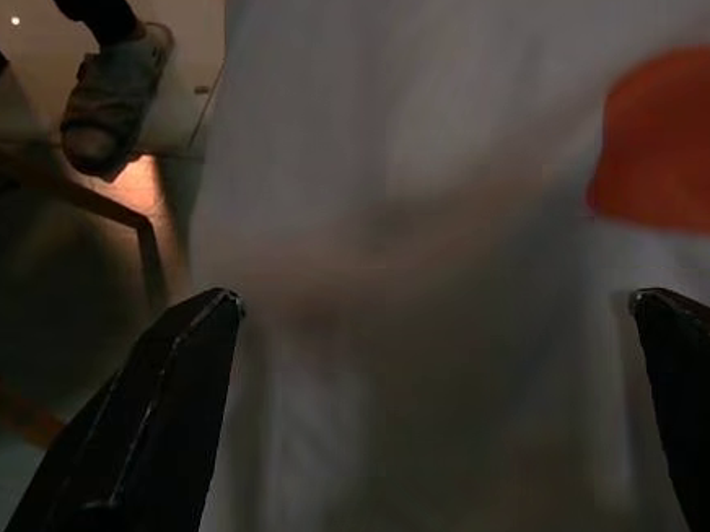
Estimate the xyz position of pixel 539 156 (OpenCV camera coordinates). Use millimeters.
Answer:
(34, -20, 120)

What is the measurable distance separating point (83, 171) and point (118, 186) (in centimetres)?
9.4

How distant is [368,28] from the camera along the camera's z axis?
14.8 centimetres

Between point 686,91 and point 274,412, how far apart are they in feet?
0.31

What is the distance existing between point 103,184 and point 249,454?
0.90 metres

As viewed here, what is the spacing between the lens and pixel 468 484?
0.389ft

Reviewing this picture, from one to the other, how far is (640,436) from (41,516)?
8.2 centimetres

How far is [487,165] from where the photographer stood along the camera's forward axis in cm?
12.3

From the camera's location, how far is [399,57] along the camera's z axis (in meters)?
0.14

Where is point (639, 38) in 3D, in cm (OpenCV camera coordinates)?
(5.3, -4.3, 12.2)

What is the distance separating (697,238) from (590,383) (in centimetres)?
3.1

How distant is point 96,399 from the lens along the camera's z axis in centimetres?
8.2

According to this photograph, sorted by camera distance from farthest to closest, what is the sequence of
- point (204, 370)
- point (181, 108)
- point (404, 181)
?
point (181, 108) → point (404, 181) → point (204, 370)

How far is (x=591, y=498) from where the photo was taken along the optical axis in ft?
0.34

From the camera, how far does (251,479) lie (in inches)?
5.10

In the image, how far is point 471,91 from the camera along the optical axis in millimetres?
130

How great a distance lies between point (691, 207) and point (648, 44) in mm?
33

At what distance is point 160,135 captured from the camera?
3.276ft

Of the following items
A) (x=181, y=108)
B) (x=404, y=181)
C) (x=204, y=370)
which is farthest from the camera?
(x=181, y=108)

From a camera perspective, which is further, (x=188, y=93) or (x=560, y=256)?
(x=188, y=93)

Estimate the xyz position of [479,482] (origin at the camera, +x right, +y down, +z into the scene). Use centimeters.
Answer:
(2.2, 3.8, 11.8)

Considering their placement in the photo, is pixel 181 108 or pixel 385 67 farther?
pixel 181 108

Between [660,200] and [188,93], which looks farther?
[188,93]
